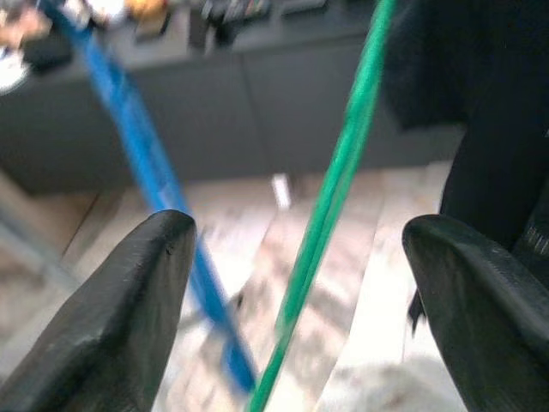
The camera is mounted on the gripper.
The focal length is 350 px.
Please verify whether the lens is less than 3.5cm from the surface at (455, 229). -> no
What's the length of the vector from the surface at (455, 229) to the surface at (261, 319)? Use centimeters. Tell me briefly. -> The Euclidean distance from the surface at (455, 229) to the surface at (261, 319) measures 88cm.
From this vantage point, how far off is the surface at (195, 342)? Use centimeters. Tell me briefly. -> In camera coordinates, the surface at (195, 342) has a depth of 90cm.
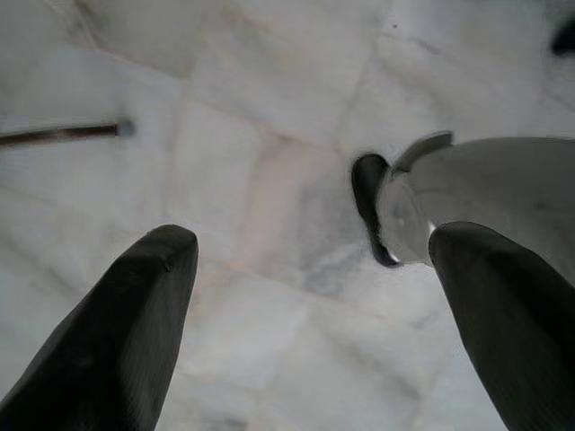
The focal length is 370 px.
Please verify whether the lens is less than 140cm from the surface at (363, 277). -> yes
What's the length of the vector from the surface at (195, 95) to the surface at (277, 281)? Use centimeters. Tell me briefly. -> The Euclidean distance from the surface at (195, 95) to the surface at (277, 281) measures 35cm.
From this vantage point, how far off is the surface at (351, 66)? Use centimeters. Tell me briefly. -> In camera coordinates, the surface at (351, 66) has a depth of 59cm.
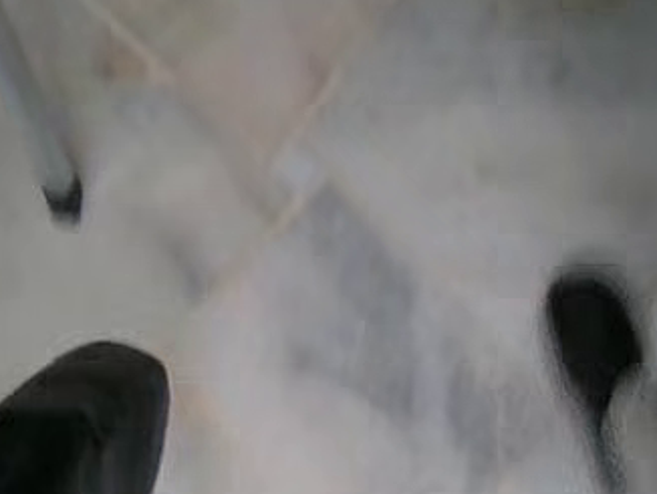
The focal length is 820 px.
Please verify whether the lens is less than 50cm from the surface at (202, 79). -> no
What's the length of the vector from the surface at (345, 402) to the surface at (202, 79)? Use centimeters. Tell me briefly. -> The Euclidean distance from the surface at (345, 402) to the surface at (202, 79) measures 27cm.
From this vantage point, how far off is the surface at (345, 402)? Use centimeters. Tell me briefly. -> In camera coordinates, the surface at (345, 402) has a depth of 62cm.
